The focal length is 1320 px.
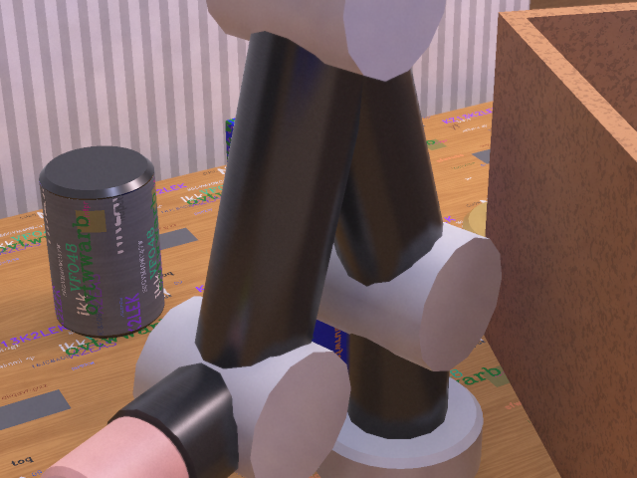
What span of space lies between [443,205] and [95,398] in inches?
13.71

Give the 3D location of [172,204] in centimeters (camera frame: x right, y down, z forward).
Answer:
(-11.5, -2.7, 104.6)

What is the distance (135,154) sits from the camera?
869mm

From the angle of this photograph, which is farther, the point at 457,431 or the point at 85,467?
the point at 457,431

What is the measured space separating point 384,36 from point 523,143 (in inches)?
8.69

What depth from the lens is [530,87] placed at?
73.3cm

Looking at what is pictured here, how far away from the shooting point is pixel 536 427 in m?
0.78

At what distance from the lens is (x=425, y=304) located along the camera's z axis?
25.73 inches

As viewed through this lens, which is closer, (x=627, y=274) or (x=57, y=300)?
(x=627, y=274)

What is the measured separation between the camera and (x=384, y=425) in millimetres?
719

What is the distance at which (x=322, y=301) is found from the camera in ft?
2.29

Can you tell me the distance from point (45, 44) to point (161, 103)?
0.378 ft

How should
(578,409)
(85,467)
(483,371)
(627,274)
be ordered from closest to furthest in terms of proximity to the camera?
1. (85,467)
2. (627,274)
3. (578,409)
4. (483,371)

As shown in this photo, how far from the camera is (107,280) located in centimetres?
85.1

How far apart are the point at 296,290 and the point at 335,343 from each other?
0.20 metres

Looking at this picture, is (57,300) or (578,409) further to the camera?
(57,300)

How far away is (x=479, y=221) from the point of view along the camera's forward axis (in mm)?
942

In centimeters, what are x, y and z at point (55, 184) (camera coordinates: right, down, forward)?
(-16.6, -3.4, 83.2)

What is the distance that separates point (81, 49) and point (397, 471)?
1.598ft

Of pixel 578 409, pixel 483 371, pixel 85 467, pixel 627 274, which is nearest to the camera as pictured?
pixel 85 467

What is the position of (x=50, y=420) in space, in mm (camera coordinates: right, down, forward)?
(-162, 110, 798)

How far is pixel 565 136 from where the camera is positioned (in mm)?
686

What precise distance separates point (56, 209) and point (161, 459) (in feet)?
0.95
